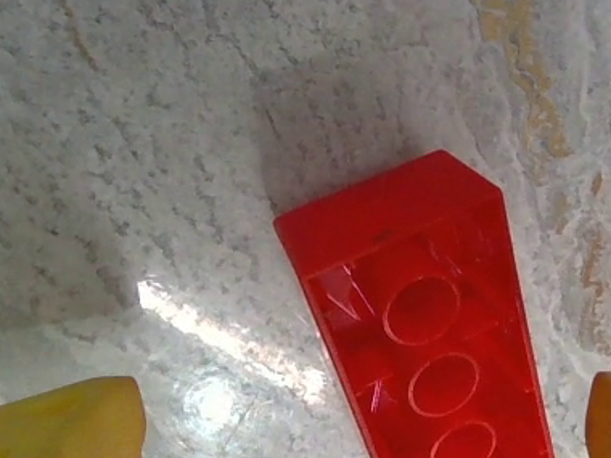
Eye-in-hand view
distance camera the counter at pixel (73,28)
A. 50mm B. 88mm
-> B. 88mm
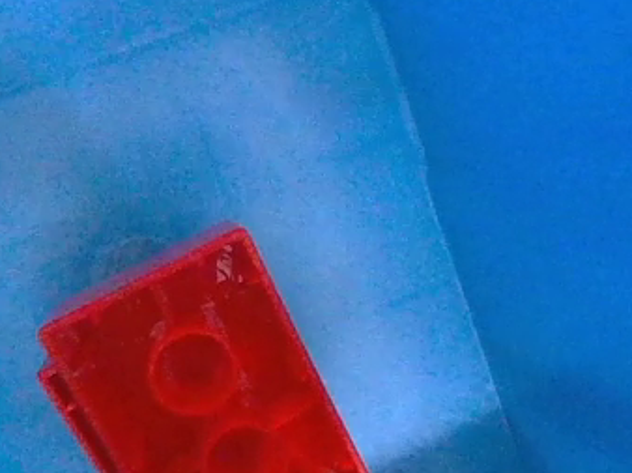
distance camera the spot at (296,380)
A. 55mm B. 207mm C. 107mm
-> C. 107mm
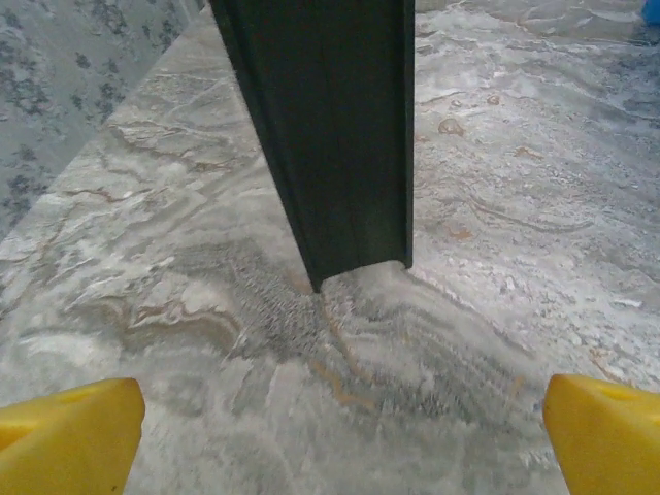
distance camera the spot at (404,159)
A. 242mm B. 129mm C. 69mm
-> B. 129mm
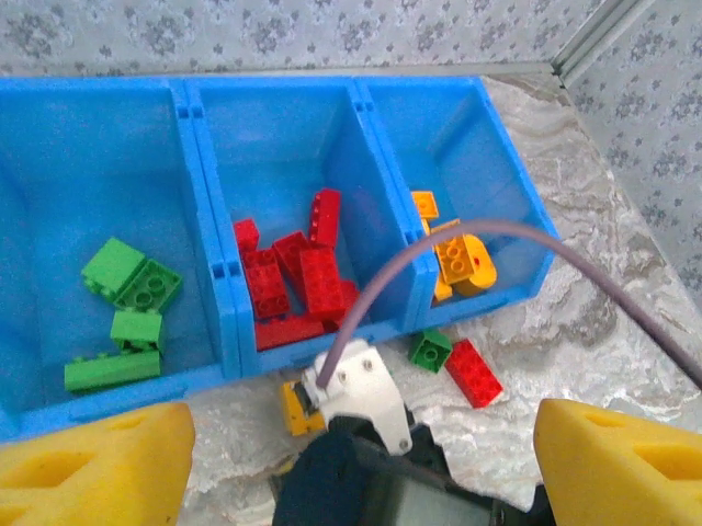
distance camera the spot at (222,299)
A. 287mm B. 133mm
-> A. 287mm
